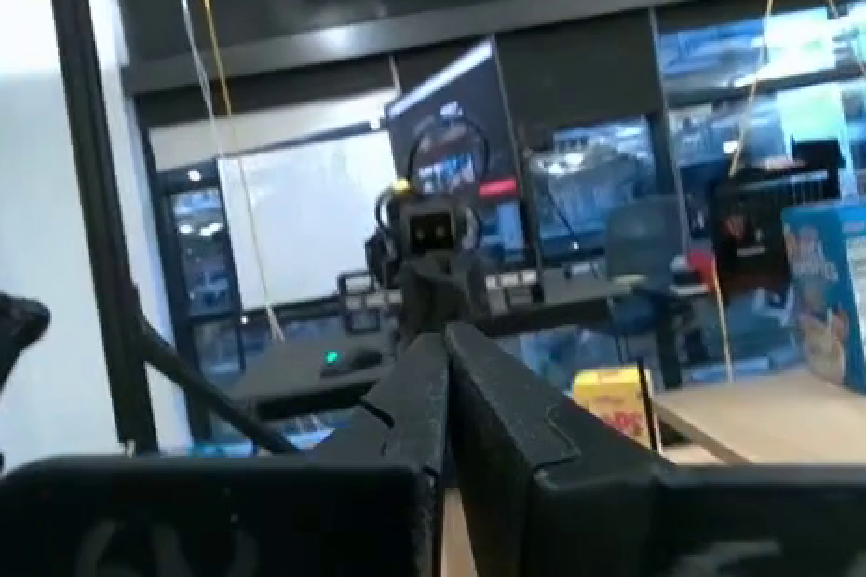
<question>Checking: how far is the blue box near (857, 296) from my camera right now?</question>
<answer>382 millimeters</answer>
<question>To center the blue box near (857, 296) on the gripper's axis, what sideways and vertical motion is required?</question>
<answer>right by 286 millimeters, down by 113 millimeters</answer>
